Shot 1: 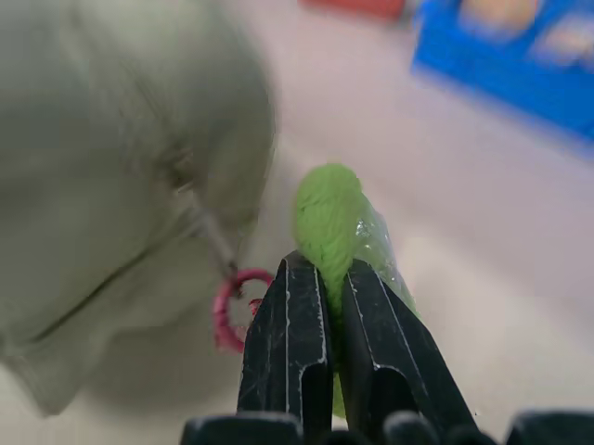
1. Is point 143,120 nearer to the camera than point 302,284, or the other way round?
point 302,284
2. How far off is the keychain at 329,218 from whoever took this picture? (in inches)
3
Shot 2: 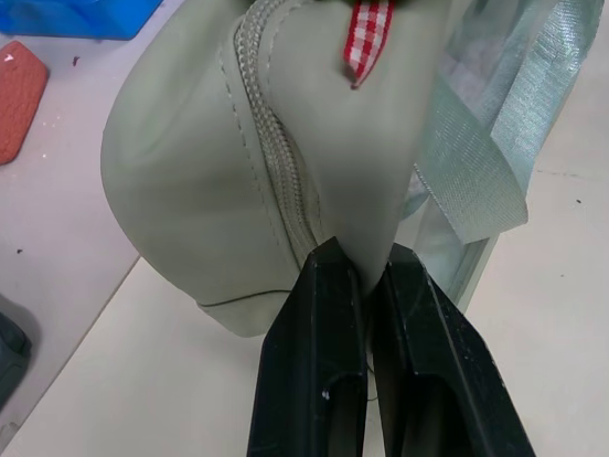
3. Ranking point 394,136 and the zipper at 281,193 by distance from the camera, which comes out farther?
zipper at 281,193
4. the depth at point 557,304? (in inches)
7
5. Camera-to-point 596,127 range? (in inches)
9
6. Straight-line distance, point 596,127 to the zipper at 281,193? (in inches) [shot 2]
8
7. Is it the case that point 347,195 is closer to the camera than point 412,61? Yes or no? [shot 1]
yes
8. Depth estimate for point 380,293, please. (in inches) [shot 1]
3
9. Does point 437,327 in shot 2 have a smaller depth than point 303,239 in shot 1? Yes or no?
yes
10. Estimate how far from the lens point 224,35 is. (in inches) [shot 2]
3
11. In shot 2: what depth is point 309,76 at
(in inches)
3
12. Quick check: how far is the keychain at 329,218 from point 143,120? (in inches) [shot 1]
2
